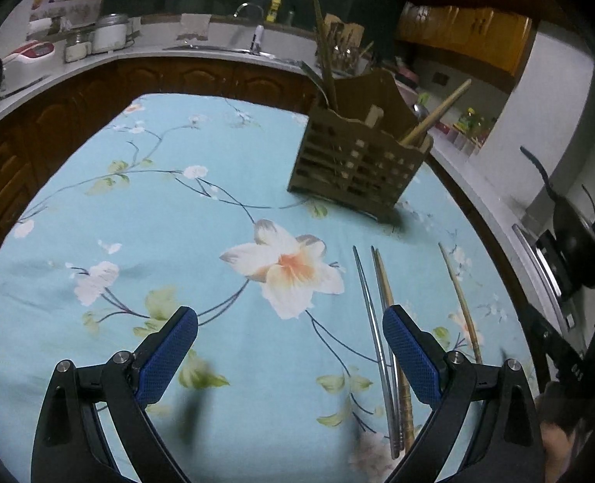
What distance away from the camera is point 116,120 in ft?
1.01

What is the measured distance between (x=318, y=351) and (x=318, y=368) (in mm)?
14

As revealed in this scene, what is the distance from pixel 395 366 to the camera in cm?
18.0

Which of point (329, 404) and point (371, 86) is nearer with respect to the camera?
point (329, 404)

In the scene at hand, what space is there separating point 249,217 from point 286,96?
3.653 feet

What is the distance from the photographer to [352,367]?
171 mm

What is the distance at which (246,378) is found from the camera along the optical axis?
0.471ft

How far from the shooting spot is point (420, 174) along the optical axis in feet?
1.70

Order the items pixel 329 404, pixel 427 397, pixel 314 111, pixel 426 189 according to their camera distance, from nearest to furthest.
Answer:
pixel 427 397 < pixel 329 404 < pixel 314 111 < pixel 426 189

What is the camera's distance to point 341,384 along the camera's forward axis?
15.9 centimetres

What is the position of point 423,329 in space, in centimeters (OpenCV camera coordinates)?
(13.5, 9.3, 21.7)

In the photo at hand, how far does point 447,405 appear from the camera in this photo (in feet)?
0.15

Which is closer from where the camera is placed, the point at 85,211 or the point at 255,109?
the point at 85,211

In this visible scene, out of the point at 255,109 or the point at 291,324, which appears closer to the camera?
the point at 291,324

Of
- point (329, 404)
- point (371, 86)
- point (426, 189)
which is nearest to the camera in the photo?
point (329, 404)

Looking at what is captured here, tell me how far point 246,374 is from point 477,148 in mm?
1136

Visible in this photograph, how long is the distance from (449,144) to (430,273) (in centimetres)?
85.1

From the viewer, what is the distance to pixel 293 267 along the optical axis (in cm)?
22.2

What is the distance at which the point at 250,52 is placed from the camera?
116.1cm

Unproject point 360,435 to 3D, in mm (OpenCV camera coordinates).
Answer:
(50, 147, 132)

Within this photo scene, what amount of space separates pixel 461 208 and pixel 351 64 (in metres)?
1.31

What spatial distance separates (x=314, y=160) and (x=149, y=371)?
0.853 ft

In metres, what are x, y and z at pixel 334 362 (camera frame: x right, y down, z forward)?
(0.030, 0.095, 0.171)
